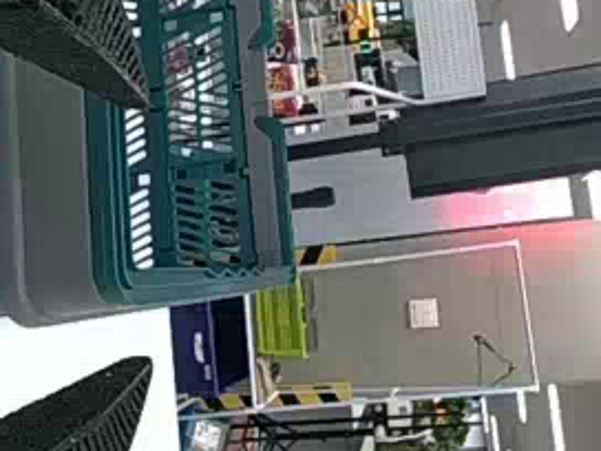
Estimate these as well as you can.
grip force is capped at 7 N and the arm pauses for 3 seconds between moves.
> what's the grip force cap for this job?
the grip force is capped at 7 N.
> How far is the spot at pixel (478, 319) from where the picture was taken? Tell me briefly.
The camera is 2.06 metres from the spot at pixel (478, 319).
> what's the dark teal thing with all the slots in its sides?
a plastic crate or basket
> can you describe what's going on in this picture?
the view is turned sideways, with black ribbed gripper fingers at the left edge near a teal and grey plastic crate. behind it there's a grey panel with a white frame and some black and yellow striped markings, plus a bright yellow-green bin and a dark blue one. cluttered shelves and ceiling lights show up further back.
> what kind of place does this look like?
it looks like an indoor workshop or lab with shelves and bright ceiling lights.
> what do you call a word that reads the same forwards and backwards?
it's called a palindrome, like 'level'.
